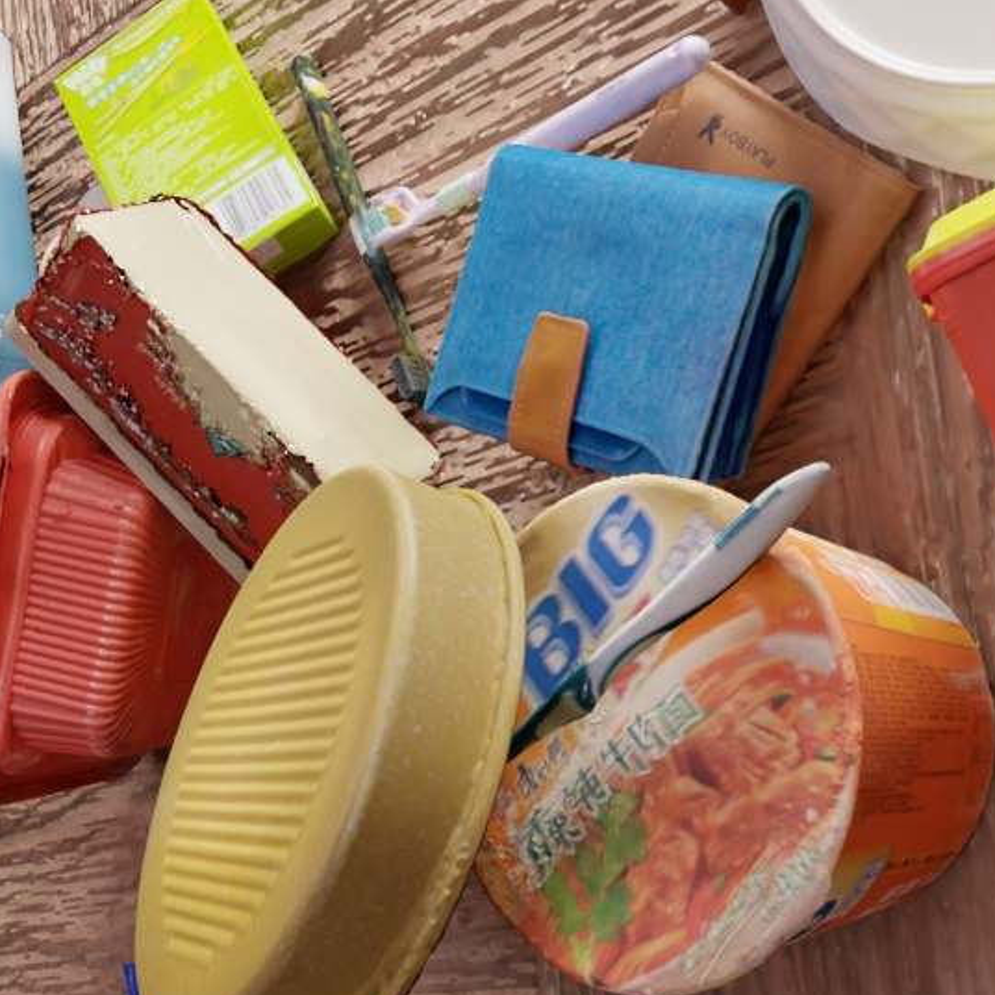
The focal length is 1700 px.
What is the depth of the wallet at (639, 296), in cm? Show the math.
Opposite edges: (661, 166), (578, 468)
Real size ≈ 10.7 cm
Apparent size = √((661 − 578)² + (468 − 166)²) = 313 px
Distance from the camera = focal length × real size / apparent size = 1700 × 10.7 / 313 = 58.1 cm
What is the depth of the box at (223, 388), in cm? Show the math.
Opposite edges: (7, 324), (439, 468)
Real size ≈ 18.2 cm
Apparent size = √((439 − 7)² + (468 − 324)²) = 455 px
Distance from the camera = focal length × real size / apparent size = 1700 × 18.2 / 455 = 68.0 cm
